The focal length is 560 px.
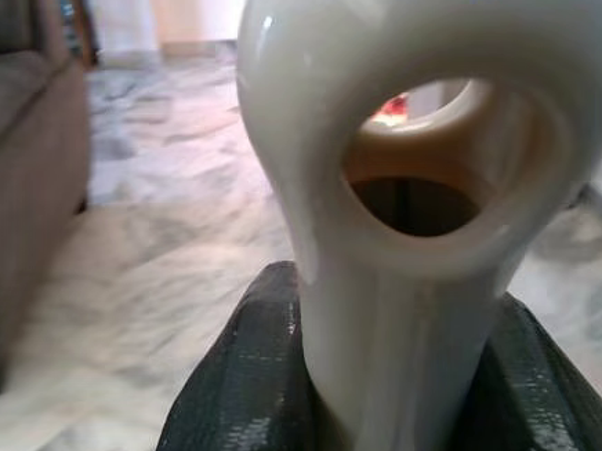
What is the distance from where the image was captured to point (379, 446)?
2.67 inches

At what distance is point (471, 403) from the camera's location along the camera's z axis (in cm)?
7.1

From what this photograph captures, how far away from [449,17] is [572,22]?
12mm

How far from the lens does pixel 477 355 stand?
0.061 metres

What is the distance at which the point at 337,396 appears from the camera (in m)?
0.065

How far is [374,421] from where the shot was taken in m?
0.065

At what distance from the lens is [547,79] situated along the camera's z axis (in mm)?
57

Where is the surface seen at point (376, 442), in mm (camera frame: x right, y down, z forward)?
(9, 26, 67)

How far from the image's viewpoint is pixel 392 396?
0.061 meters

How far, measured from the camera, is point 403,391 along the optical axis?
60 mm

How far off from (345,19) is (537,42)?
0.019m

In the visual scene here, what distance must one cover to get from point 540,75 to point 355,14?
0.020 metres

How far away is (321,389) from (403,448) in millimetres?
13

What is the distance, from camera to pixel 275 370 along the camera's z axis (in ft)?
0.221

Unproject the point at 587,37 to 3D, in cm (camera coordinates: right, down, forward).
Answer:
(2.9, -1.9, 5.5)

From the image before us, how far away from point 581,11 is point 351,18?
0.022 metres

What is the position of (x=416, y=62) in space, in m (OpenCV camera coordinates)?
(0.012, -0.017, 0.057)
